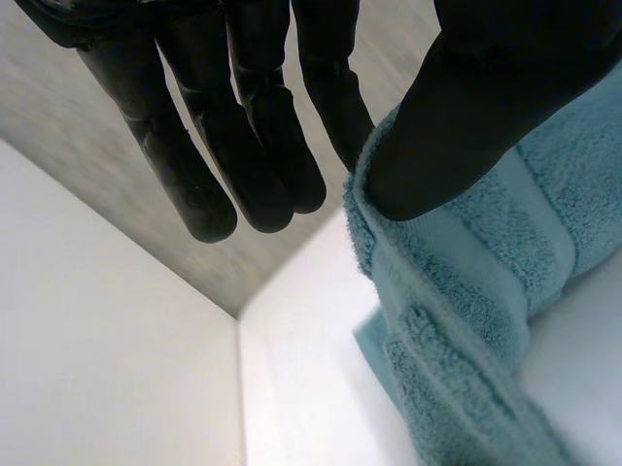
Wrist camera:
Say which is more distant from the camera: the spot at pixel (79, 369) or the spot at pixel (282, 298).
1: the spot at pixel (282, 298)
2: the spot at pixel (79, 369)
1
Which one is more distant from the lens: the spot at pixel (317, 141) or the spot at pixel (116, 267)?
1: the spot at pixel (317, 141)
2: the spot at pixel (116, 267)
1
What's the depth of the spot at pixel (47, 126) in this frame?
1: 371 millimetres
2: 623 millimetres
3: 220 millimetres
2
I need the actual distance from the spot at pixel (116, 267) to the spot at pixel (317, 141), not the on-screen one.
1: 411 millimetres
2: 98 millimetres
3: 200 millimetres
4: 843 millimetres
1
What distance separates the spot at pixel (16, 146) from the camera?
1: 619 millimetres
2: 1290 millimetres
3: 142 millimetres
4: 297 millimetres
1
Less than 1000 millimetres from the camera: is that where the spot at pixel (310, 316) is?
1: No
2: Yes
2
